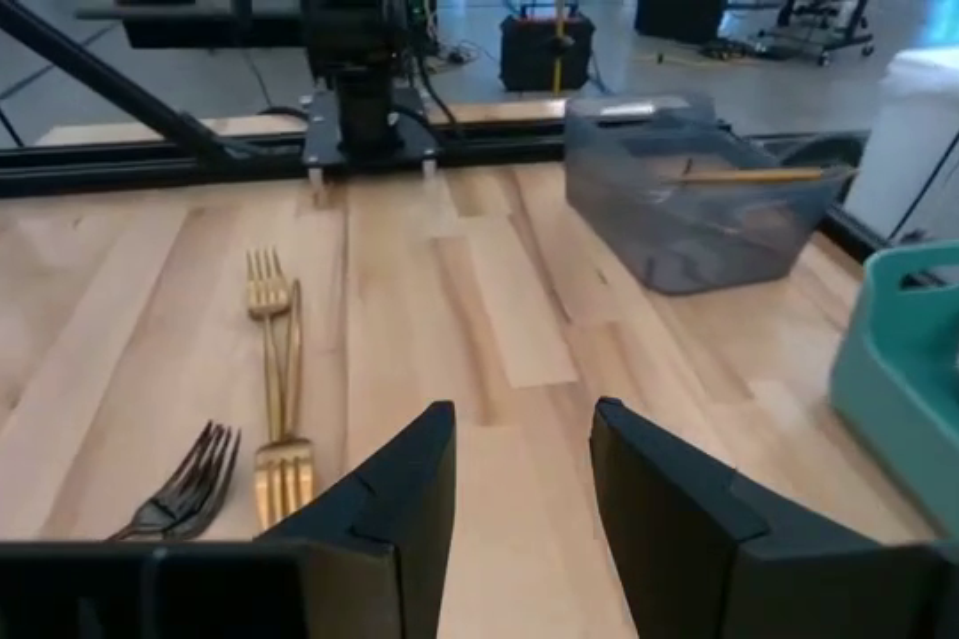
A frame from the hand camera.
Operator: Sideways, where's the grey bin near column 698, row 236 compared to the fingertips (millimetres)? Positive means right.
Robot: +133
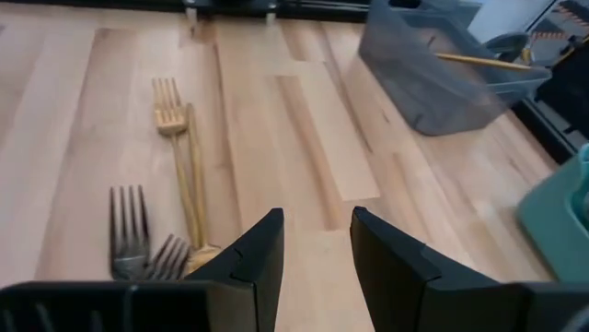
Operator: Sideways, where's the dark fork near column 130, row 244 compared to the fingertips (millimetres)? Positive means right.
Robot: -129
